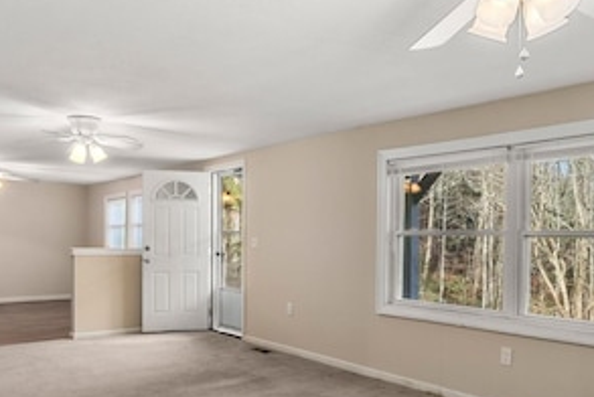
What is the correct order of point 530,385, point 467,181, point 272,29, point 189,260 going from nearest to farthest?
point 272,29
point 530,385
point 467,181
point 189,260

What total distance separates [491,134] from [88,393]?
356 cm

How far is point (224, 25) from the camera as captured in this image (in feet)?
9.03

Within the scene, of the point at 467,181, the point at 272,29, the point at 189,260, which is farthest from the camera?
the point at 189,260

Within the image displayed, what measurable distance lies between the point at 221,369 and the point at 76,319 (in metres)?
2.50

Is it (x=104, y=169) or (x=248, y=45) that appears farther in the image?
(x=104, y=169)

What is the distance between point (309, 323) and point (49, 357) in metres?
2.57

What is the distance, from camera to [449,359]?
4.24 meters

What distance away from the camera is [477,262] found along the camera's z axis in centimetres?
427

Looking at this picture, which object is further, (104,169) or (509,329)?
(104,169)

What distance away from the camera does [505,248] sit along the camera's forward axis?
13.1ft

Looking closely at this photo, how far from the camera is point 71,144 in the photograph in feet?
20.3

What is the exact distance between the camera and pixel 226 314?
286 inches

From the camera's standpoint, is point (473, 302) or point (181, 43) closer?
point (181, 43)

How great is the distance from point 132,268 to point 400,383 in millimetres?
3978

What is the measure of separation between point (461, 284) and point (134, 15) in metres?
3.06

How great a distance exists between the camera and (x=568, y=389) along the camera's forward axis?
138 inches

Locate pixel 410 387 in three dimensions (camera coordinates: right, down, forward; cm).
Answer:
(92, 153, 447)

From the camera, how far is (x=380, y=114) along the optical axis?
4664 mm

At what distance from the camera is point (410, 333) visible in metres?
4.56

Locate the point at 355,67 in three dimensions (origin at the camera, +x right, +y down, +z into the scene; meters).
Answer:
(0.35, -0.76, 3.42)

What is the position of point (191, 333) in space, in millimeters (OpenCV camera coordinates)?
(-1302, 1692, 6984)

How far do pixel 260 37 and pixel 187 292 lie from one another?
4.84 meters
